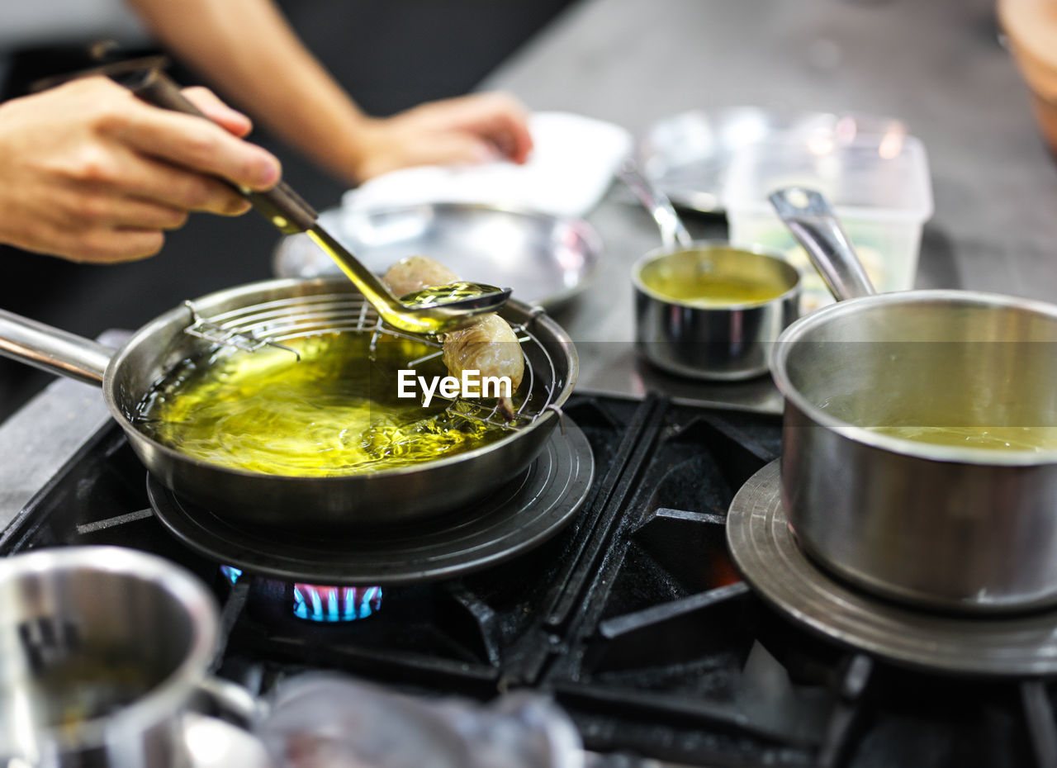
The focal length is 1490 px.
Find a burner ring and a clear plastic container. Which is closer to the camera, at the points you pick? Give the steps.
Burner ring: at (400, 543), depth: about 77.6 cm
Clear plastic container: at (856, 196), depth: about 113.0 cm
Compare the depths: 77.6 < 113.0
Closer to the camera: burner ring
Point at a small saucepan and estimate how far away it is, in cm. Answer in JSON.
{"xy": [708, 299], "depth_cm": 101.6}
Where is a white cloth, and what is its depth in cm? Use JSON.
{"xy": [506, 184], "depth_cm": 124.5}
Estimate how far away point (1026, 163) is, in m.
1.28
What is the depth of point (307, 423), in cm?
85.1
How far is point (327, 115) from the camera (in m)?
1.38
